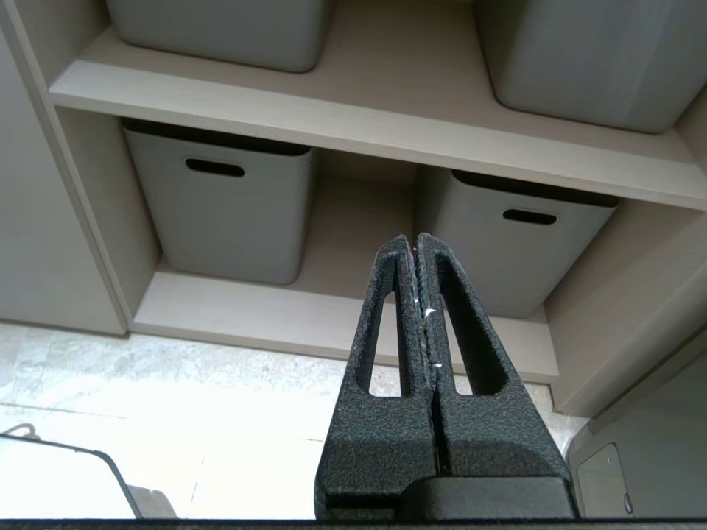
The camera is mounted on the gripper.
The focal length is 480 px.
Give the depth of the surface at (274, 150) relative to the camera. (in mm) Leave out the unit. 640
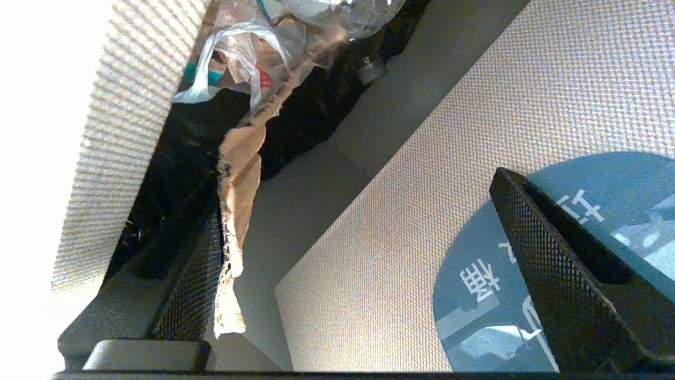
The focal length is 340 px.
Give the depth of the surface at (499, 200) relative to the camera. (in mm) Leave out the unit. 119
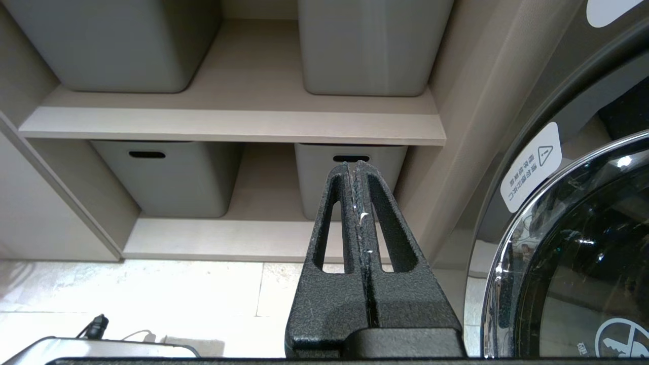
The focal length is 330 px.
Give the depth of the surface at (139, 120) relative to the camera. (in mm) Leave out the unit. 565
